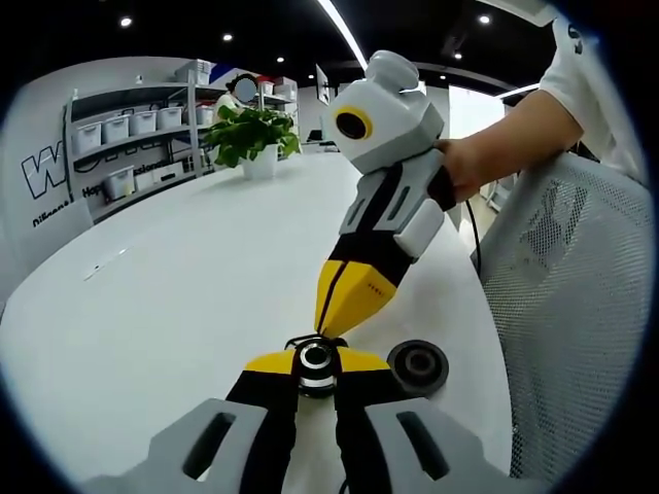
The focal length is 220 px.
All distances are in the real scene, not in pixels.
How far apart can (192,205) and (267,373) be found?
59.5cm

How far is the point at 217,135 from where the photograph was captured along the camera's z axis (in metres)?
0.618

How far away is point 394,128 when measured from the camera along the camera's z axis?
11.4cm

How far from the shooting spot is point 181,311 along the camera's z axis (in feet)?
0.582

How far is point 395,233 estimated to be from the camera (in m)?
0.110

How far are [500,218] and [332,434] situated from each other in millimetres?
297

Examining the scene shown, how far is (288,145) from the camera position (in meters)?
0.693

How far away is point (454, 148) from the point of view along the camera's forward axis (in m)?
0.140

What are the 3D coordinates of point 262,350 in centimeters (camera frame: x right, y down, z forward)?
(-4.6, 7.4, 14.6)

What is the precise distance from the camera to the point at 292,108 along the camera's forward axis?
161.34 inches

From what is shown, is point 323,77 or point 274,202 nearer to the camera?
point 274,202

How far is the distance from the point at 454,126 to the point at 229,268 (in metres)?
6.190

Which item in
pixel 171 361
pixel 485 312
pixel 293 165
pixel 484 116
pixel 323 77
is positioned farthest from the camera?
pixel 484 116

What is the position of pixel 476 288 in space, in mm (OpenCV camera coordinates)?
(162, 41, 190)

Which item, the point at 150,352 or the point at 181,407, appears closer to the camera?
the point at 181,407

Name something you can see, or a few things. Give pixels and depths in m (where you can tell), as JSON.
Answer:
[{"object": "wheel", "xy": [313, 363], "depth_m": 0.121}, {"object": "thin black rubber ring", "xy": [305, 341]}]

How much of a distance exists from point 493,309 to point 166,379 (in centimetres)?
31.1

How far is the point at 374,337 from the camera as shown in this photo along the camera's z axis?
155 millimetres
